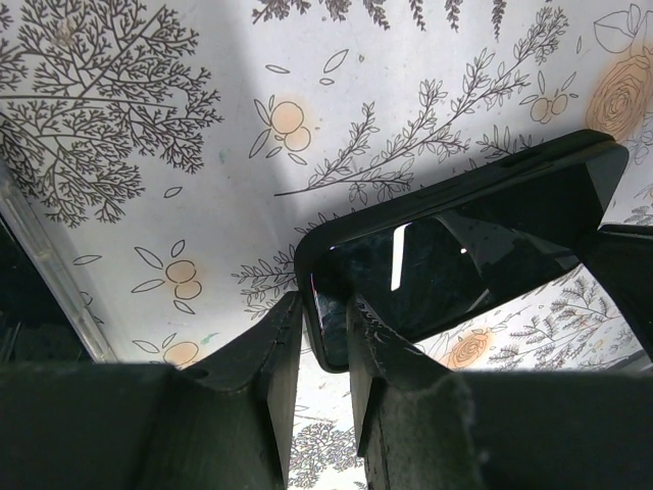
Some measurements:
<question>In this image, how far are the gripper's fingertips from the darker phone @ (436, 255)? Measure in mm. Number only.</question>
<answer>48</answer>
<question>How far is the black phone case @ (584, 145) from the end of the gripper fingers? Measure in mm. Number only.</question>
<answer>124</answer>
